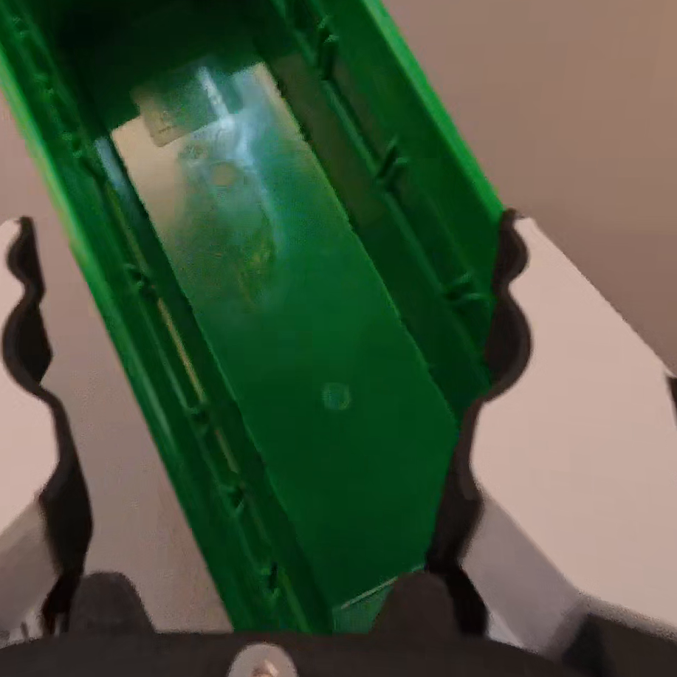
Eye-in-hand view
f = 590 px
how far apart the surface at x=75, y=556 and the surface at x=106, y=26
25.1 cm
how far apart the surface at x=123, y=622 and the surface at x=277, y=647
1.5 cm
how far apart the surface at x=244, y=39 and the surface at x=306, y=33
6.9 cm
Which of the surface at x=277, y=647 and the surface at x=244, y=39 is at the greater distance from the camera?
the surface at x=244, y=39
